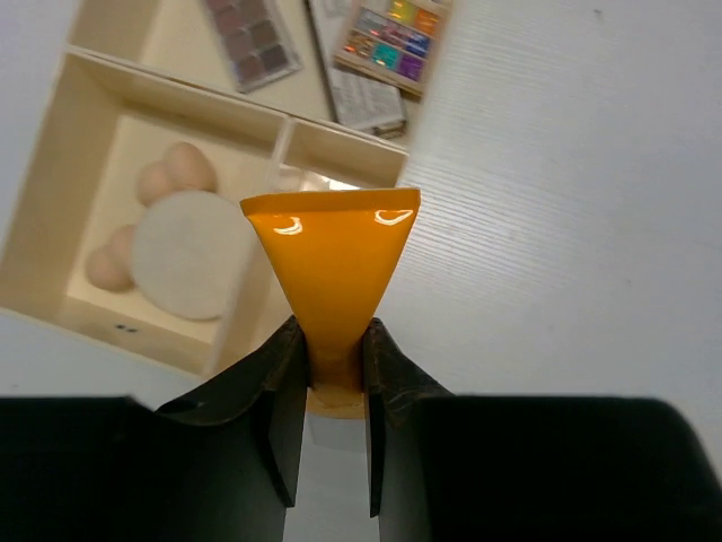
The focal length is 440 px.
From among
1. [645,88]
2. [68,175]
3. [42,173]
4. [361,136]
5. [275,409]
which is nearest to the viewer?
[275,409]

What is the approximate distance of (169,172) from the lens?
297 mm

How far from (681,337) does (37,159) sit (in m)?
0.452

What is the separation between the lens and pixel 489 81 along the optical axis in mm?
328

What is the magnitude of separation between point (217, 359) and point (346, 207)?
19.1 cm

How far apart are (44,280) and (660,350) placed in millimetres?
444

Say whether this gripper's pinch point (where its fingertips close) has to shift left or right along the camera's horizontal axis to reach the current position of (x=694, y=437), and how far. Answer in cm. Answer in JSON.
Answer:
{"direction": "right", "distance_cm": 3.1}

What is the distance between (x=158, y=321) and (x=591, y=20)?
39.3cm

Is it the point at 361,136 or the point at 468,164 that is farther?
the point at 468,164

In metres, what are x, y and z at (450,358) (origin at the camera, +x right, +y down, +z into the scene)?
(0.072, 0.061, 0.324)

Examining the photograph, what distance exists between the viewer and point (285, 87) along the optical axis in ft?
1.082

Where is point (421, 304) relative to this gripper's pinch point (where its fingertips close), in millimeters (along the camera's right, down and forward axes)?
(56, 4, 177)

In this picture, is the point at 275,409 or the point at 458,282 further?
the point at 458,282

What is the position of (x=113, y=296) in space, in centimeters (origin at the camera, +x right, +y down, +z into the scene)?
(-18.1, 1.6, 33.3)

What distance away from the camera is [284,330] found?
4.98 inches

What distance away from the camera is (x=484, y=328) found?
0.324 metres

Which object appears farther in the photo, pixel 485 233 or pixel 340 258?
pixel 485 233

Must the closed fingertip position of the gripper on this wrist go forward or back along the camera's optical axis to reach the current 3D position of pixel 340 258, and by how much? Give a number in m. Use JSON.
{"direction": "back", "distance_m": 0.041}

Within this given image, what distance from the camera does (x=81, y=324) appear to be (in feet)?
0.914

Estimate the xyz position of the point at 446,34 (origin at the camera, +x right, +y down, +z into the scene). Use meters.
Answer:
(0.070, -0.180, 0.329)

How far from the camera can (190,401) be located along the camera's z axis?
0.077 meters

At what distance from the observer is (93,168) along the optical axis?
0.323 m

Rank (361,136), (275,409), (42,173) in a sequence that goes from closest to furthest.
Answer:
(275,409) → (361,136) → (42,173)

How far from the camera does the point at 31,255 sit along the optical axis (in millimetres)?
292

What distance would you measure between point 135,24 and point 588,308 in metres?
0.389

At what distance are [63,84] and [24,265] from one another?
0.391 feet

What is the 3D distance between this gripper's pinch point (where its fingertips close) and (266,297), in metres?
0.188
